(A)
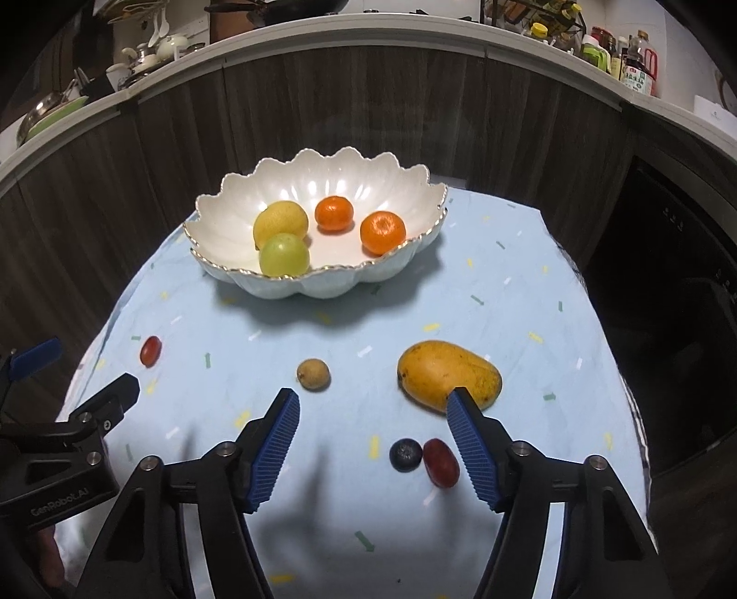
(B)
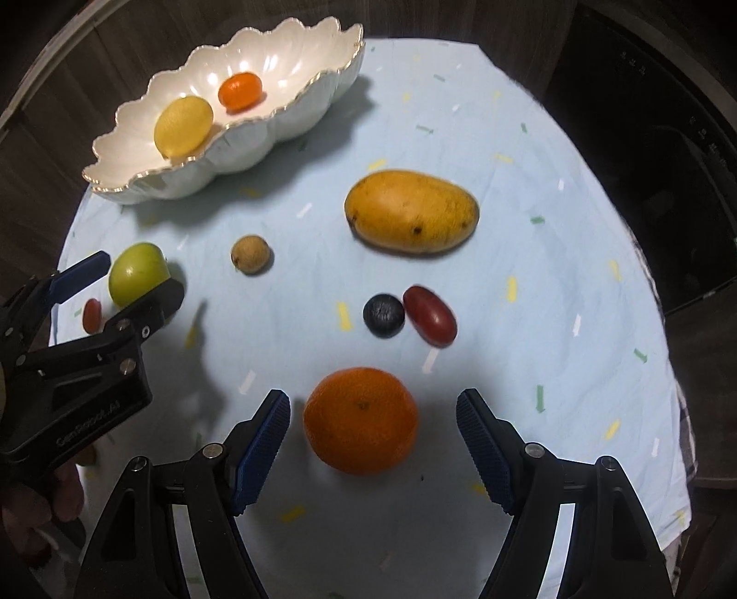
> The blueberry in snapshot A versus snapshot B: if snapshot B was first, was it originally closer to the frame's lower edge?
no
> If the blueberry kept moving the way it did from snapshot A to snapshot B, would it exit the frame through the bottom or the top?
the top
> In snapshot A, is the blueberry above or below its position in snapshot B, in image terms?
below
